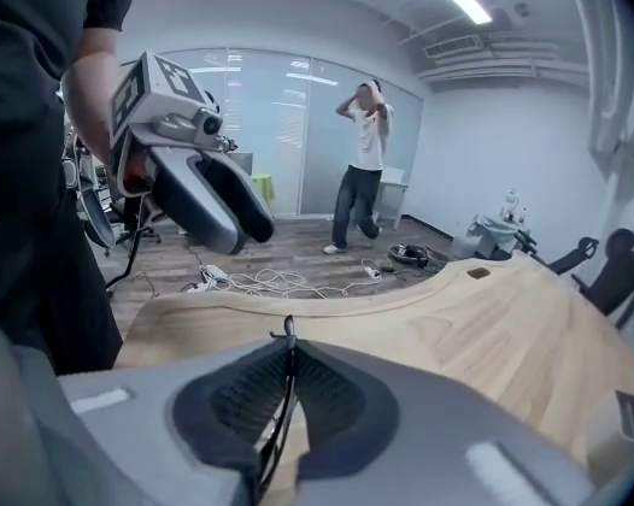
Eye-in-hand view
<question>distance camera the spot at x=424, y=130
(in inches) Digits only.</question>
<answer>114.9</answer>
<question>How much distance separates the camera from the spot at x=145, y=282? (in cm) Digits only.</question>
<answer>115.8</answer>
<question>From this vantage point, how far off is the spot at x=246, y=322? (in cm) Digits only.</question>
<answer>20.6</answer>
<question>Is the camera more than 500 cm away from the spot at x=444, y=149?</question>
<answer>no</answer>
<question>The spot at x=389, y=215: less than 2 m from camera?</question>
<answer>no</answer>
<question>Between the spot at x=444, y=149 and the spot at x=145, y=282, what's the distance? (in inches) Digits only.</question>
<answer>180.5</answer>
